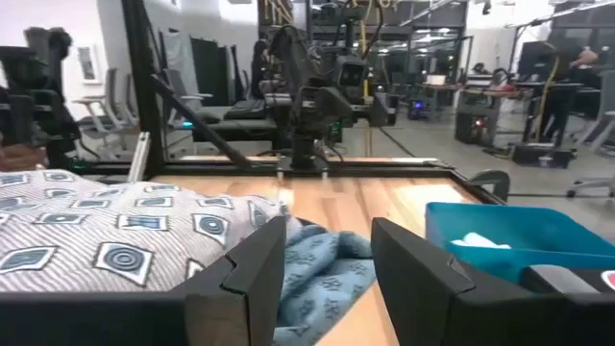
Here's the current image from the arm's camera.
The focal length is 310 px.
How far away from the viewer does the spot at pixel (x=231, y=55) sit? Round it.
The depth is 5.14 m.
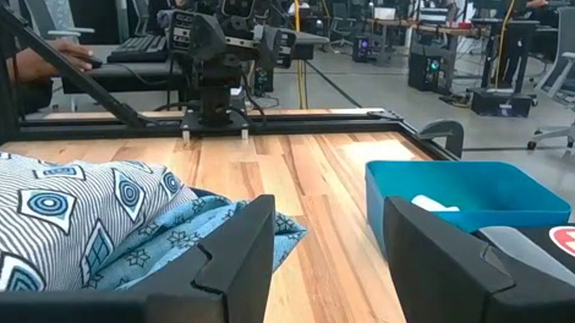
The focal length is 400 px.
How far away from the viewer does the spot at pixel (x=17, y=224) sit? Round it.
The depth is 0.12 m.
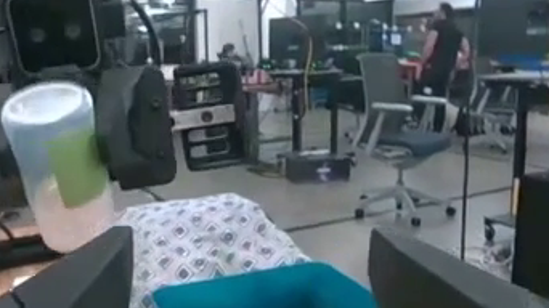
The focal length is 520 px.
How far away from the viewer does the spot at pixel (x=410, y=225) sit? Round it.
The depth is 3.54 m.
